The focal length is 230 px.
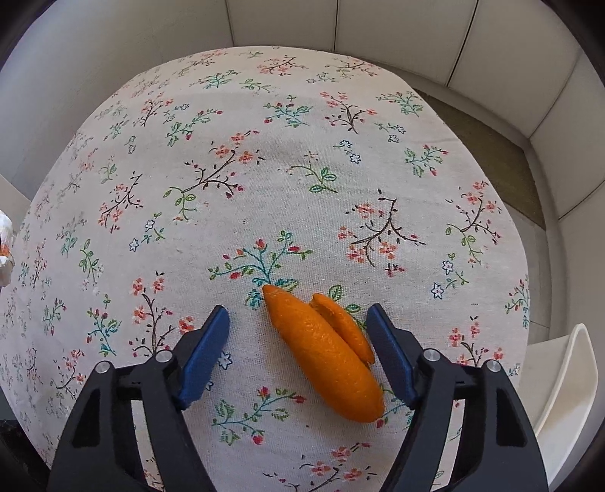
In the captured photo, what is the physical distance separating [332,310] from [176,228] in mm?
109

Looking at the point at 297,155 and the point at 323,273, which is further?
the point at 297,155

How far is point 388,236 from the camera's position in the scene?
0.133 metres

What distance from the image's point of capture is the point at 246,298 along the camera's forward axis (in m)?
0.120

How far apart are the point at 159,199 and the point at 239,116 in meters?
0.092

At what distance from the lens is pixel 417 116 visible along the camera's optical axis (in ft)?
0.576

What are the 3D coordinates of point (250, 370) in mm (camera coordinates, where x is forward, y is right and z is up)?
(107, -24, -62)

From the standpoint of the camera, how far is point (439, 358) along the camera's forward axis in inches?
2.63

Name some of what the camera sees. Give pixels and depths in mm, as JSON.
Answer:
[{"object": "bench", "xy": [265, 170], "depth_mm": 150}, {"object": "orange peel", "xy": [325, 350], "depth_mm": 89}]

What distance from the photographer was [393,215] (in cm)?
13.8

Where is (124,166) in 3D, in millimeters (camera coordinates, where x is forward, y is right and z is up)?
(160, -160, 78)

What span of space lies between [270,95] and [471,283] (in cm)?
21.8

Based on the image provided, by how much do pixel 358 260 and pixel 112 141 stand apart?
0.885 feet

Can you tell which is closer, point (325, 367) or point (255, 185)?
point (325, 367)

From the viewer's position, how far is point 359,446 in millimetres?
89

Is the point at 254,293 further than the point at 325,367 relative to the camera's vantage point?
Yes

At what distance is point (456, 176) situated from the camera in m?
0.152

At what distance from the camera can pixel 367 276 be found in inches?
4.83
